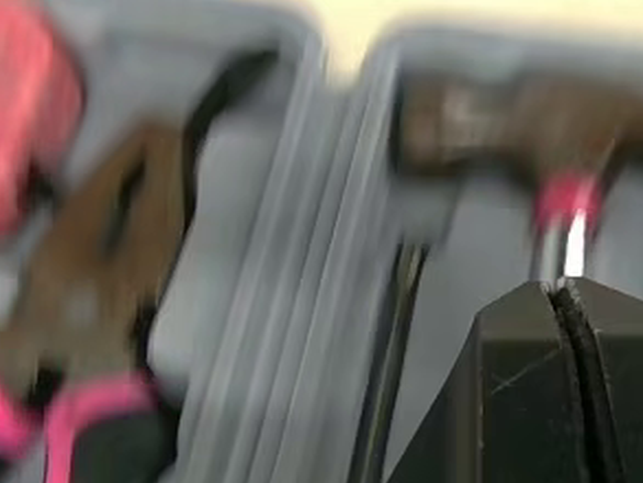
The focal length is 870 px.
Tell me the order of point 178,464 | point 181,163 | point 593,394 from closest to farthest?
point 593,394
point 178,464
point 181,163

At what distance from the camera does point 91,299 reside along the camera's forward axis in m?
0.17

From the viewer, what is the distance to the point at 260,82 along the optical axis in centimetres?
19.8

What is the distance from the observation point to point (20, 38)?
202 millimetres

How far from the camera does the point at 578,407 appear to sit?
0.218 feet

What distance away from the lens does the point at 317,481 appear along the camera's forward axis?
149 mm

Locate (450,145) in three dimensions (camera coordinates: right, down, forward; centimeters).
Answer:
(2.7, -2.0, 17.9)

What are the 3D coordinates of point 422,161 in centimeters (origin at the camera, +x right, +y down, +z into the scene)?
(2.1, -1.7, 17.9)

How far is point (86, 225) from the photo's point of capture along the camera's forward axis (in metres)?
0.18

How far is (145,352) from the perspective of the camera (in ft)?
0.55

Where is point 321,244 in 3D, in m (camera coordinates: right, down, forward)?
(0.001, 0.001, 0.170)

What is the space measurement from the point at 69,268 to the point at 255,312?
0.125 ft

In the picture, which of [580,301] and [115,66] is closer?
[580,301]

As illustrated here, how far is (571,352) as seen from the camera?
7.4 centimetres

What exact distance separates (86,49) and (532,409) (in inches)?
6.54

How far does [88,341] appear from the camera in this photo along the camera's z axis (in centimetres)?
16.8

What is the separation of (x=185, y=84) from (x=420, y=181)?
6.0cm

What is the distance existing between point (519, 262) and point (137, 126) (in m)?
0.09

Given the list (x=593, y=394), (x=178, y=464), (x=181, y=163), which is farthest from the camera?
(x=181, y=163)

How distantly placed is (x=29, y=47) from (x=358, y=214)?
0.08 m

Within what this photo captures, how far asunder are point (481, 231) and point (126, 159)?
0.08 m

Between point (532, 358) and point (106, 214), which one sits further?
point (106, 214)

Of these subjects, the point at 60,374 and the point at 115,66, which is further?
the point at 115,66
